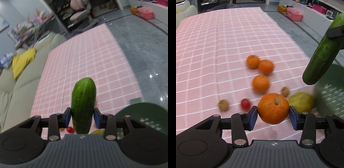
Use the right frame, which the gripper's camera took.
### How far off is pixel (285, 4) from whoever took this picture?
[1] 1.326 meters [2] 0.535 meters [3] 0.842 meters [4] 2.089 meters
4

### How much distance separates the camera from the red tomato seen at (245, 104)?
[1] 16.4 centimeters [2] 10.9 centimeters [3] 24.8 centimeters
3

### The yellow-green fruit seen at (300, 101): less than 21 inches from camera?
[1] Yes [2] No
1

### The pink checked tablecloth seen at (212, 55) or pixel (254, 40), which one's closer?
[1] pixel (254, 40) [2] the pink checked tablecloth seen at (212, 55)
2

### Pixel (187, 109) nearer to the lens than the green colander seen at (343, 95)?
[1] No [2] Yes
2

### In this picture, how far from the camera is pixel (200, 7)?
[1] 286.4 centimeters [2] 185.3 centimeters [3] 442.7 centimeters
2

